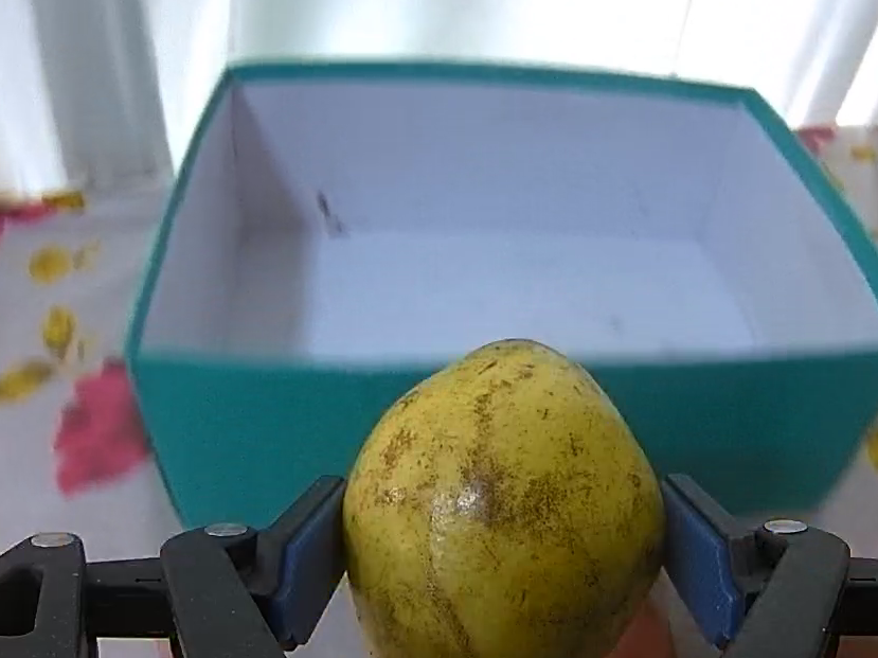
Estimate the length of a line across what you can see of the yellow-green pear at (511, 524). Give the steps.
Physical span ≈ 5.5 cm
Edge pixels: (359, 616), (640, 447)
Span in the image = √((640 − 359)² + (616 − 447)²) = 328 px
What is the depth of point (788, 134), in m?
0.391
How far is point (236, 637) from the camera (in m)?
0.074
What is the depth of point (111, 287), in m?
0.406
